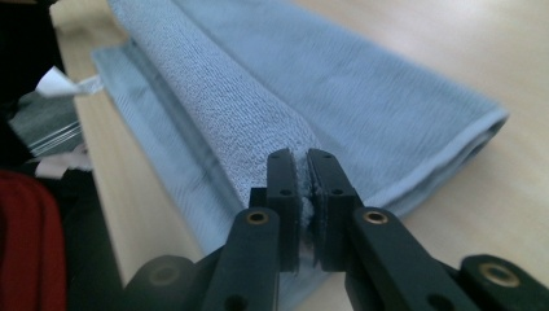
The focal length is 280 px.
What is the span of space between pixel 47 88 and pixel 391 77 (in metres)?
0.346

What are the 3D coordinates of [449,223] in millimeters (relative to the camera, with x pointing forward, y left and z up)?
(166, -104, -40)

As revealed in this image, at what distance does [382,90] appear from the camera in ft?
0.724

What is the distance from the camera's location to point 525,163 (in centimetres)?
18.3

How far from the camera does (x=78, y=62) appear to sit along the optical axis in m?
0.344

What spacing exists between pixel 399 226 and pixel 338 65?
0.675ft

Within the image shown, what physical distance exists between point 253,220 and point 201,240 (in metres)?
0.119

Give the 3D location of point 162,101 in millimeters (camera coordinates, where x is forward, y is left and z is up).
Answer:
(251, 99, 48)

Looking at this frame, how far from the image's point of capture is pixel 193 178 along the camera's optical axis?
7.99 inches

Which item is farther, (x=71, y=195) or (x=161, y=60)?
(x=71, y=195)

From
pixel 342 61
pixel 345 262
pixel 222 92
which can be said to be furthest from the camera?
pixel 342 61

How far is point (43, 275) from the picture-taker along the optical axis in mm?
238

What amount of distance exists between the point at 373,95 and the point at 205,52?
131 mm

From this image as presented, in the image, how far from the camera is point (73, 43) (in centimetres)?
37.6

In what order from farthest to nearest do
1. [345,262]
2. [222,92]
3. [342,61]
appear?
[342,61], [222,92], [345,262]

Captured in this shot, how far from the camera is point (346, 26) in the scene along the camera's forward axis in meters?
0.302

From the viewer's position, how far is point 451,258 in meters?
0.156

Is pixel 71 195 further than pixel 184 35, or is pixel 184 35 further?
pixel 71 195

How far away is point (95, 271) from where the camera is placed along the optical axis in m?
0.246

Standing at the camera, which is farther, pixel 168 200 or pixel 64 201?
pixel 64 201

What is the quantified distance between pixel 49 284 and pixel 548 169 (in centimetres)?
38.0

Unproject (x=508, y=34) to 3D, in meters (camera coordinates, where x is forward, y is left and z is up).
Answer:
(0.258, -0.216, 0.111)

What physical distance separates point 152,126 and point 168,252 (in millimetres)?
112
